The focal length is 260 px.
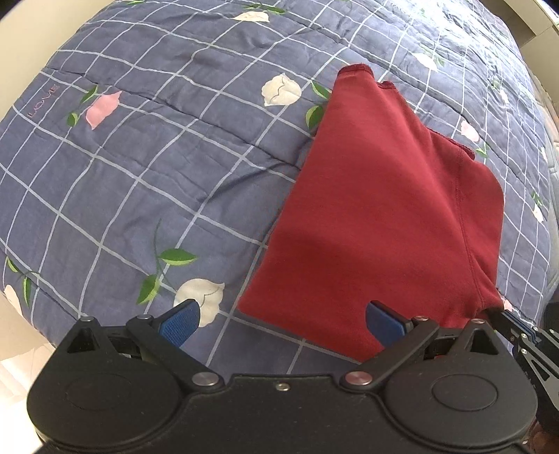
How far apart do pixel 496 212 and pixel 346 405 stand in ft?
0.998

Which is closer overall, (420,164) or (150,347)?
(150,347)

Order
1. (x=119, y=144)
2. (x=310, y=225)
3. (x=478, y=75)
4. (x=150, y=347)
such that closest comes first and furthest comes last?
(x=150, y=347)
(x=310, y=225)
(x=119, y=144)
(x=478, y=75)

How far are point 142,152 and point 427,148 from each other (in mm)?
298

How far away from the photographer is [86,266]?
19.0 cm

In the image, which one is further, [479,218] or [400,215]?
[479,218]

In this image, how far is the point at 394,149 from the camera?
0.694 feet

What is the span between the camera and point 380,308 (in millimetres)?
126

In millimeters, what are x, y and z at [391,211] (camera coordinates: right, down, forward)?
(88, -24, 200)

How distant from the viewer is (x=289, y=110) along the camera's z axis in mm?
250

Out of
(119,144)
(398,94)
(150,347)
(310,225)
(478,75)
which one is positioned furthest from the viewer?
(478,75)

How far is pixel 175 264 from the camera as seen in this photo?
8.37 inches

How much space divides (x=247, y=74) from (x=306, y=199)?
0.172 metres

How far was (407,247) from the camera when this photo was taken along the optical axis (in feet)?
0.652

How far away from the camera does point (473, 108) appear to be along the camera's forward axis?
31.0 cm

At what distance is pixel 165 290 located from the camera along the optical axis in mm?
207

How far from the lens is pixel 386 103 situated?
0.225 m

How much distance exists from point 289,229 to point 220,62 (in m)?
0.218

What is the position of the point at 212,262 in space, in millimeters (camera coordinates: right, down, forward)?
(-61, 19, 221)

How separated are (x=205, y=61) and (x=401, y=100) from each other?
0.227 m

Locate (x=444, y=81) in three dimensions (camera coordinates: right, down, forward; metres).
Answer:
(0.266, -0.263, 0.310)

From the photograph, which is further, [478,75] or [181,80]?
[478,75]

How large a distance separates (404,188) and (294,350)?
16.9 cm
